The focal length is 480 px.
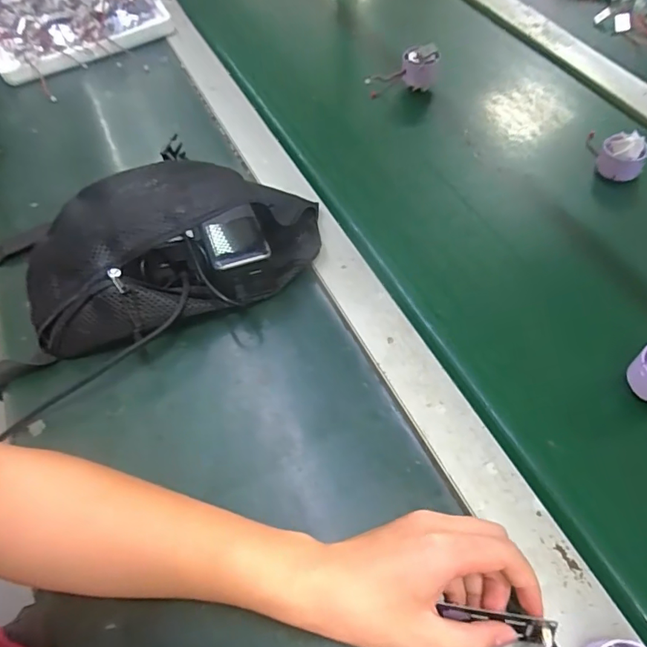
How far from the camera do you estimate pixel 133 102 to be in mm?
720

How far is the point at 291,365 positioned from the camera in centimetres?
43.7

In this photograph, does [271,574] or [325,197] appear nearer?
[271,574]

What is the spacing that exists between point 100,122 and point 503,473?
2.172 feet

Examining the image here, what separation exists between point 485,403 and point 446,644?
0.199 m

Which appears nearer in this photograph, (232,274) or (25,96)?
(232,274)

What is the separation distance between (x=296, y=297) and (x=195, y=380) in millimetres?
124

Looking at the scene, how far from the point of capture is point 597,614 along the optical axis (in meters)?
0.290

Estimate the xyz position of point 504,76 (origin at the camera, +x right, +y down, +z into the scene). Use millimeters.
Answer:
(249, -333, 684)

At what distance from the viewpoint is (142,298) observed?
43.3cm

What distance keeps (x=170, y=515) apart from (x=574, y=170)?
541mm

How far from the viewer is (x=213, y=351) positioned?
0.452 meters

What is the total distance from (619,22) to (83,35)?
2.446ft

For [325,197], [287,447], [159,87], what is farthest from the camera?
[159,87]

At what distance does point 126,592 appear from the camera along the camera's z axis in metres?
0.315

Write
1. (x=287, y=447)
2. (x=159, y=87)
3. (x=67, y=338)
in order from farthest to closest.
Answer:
(x=159, y=87), (x=67, y=338), (x=287, y=447)

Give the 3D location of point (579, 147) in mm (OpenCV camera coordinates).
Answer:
(299, -203, 571)

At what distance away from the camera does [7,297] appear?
54.5 centimetres

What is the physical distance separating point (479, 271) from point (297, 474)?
27.0cm

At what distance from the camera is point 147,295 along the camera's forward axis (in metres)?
0.433

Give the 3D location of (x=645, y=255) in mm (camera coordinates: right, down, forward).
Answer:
(320, -66, 471)

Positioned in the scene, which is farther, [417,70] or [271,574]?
[417,70]

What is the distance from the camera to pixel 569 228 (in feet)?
1.642
